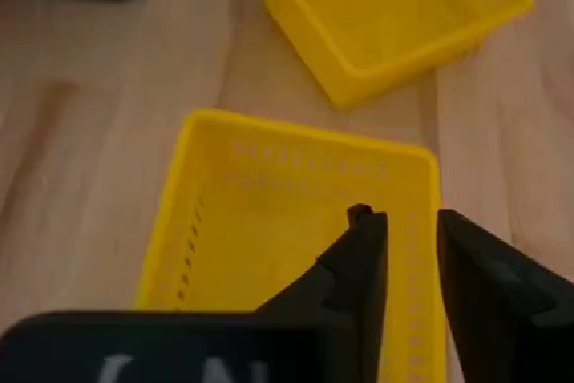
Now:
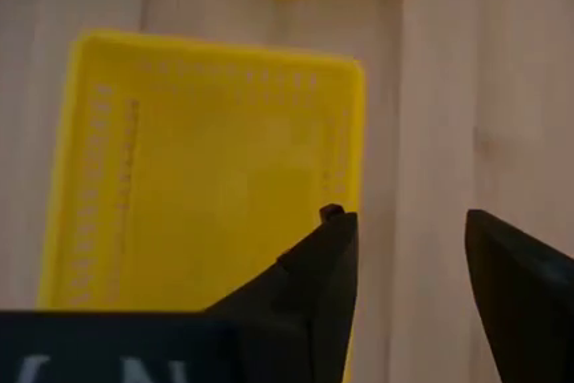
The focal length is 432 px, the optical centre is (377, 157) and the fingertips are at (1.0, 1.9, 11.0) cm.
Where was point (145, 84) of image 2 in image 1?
[235, 166]
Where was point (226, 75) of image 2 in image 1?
[308, 161]
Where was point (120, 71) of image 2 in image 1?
[213, 151]
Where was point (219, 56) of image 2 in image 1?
[312, 140]
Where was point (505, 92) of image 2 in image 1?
[532, 199]
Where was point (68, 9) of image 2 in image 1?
[150, 108]
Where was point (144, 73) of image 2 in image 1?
[232, 156]
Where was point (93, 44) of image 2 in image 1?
[202, 121]
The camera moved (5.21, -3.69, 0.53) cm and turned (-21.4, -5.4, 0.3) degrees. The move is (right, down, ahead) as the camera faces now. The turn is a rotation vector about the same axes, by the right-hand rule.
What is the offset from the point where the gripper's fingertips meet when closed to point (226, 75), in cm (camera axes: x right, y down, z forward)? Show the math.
Same point in image 1: (308, 161)
Lens distortion: small
Without the rotation = (308, 161) rotated by (21.4, 5.4, -0.3) degrees = (346, -7)
Disparity in x = 346 − 226 = 120 px
Pixels from centre = 346 − 377 = -31 px
Depth = (focal length × move right − pixels from centre × move ahead) / disparity = (432 × 5.21 − (-31) × 0.53) / 120 = (2250.72 − (-16.43)) / 120 = 2267.15 / 120 = 18.9 cm
Right of the camera = (x − centre x) × depth / focal length = (226 − 377) × 18.9 / 432 = -6.6 cm
Down from the camera = (y − centre y) × depth / focal length = (75 − 157) × 18.9 / 432 = -3.6 cm
Offset = (right, down, depth) − fingertips = (-6.6, -3.6, 18.9) − (1.0, 1.9, 11.0) = (-7.6, -5.5, 7.9) cm
Between the fingers? no
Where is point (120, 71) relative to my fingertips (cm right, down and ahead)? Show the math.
Same point in image 1: (213, 151)
Lens distortion: small
Without the rotation = (213, 151) rotated by (21.4, 5.4, -0.3) degrees = (247, -16)
Disparity in x = 247 − 120 = 127 px
Pixels from centre = 247 − 377 = -130 px
Depth = (focal length × move right − pixels from centre × move ahead) / disparity = (432 × 5.21 − (-130) × 0.53) / 127 = (2250.72 − (-68.9)) / 127 = 2319.62 / 127 = 18.3 cm
Right of the camera = (x − centre x) × depth / focal length = (120 − 377) × 18.3 / 432 = -10.9 cm
Down from the camera = (y − centre y) × depth / focal length = (71 − 157) × 18.3 / 432 = -3.6 cm
Offset = (right, down, depth) − fingertips = (-10.9, -3.6, 18.3) − (1.0, 1.9, 11.0) = (-11.9, -5.5, 7.3) cm
Between the fingers? no
